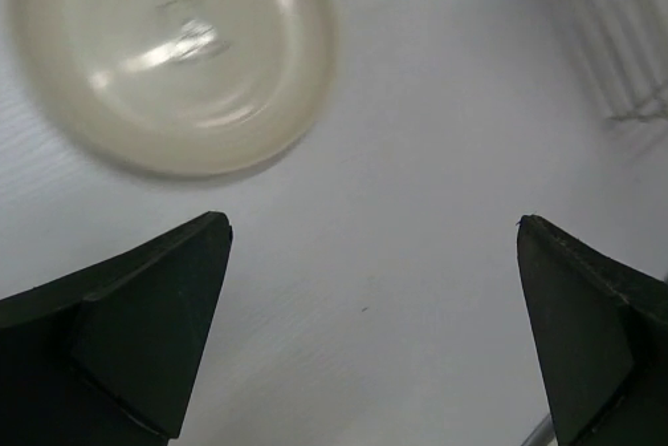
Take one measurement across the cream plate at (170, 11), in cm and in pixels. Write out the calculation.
True size ≈ 20.6 cm
Edge pixels: (9, 22), (334, 22)
Size in pixels = 334 − 9 = 325 px
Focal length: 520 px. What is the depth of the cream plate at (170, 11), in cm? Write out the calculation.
Distance from the camera = focal length × true size ÷ size in pixels = 520 × 20.6 ÷ 325 = 33.0 cm
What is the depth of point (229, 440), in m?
0.34
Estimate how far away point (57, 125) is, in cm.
30.8
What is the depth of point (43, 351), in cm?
7.3
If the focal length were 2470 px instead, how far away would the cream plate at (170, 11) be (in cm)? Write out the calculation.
Distance from the camera = focal length × true size ÷ size in pixels = 2470 × 20.6 ÷ 325 = 156.6 cm
